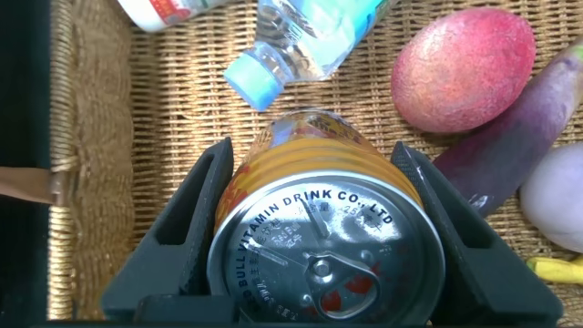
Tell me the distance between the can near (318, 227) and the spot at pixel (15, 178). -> roughly 0.134 metres
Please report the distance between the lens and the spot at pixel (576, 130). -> roughly 0.214 metres
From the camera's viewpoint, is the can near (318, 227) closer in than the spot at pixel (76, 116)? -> yes
